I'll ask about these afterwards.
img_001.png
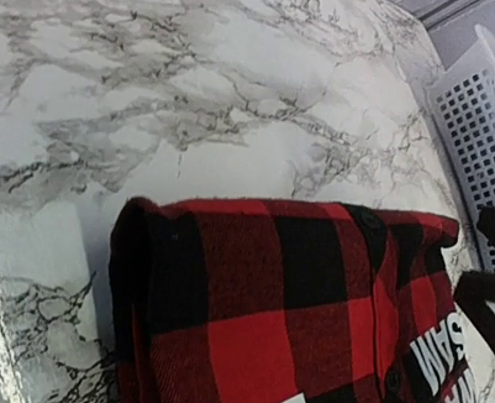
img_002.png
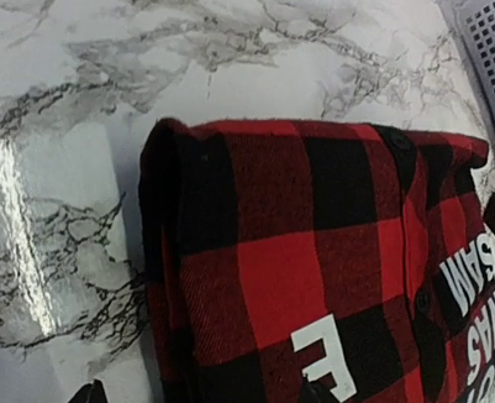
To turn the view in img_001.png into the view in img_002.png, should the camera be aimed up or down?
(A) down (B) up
(A) down
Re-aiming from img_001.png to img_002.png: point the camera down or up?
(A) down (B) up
(A) down
